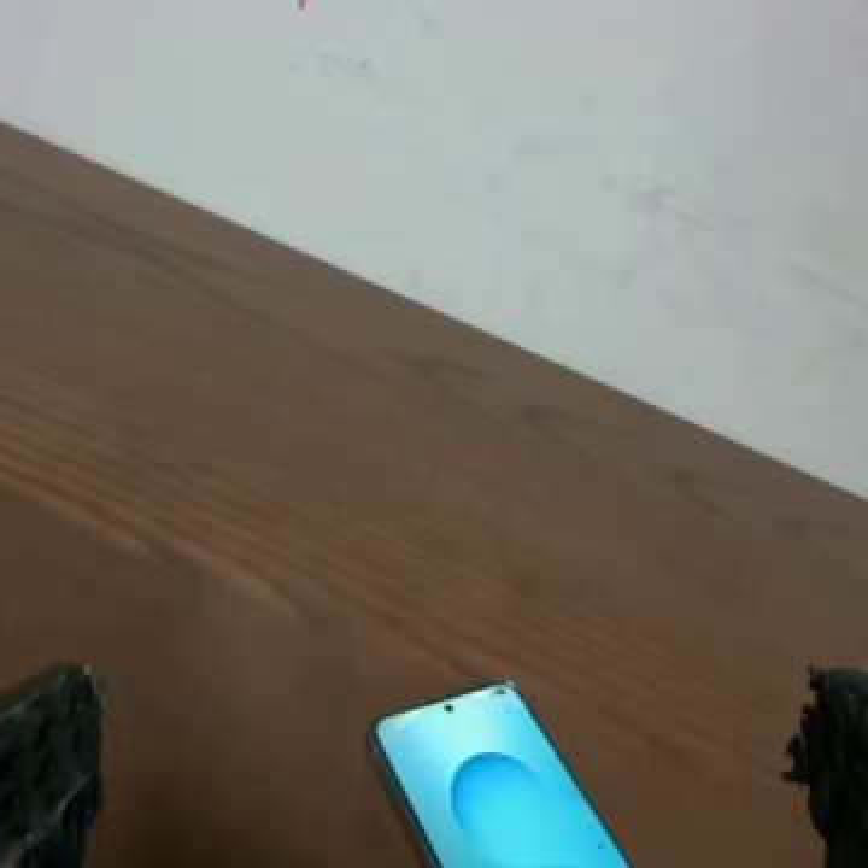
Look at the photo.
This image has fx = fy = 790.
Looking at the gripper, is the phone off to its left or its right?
right
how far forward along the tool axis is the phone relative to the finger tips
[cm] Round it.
12 cm
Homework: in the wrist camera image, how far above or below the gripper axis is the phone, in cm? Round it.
down by 16 cm
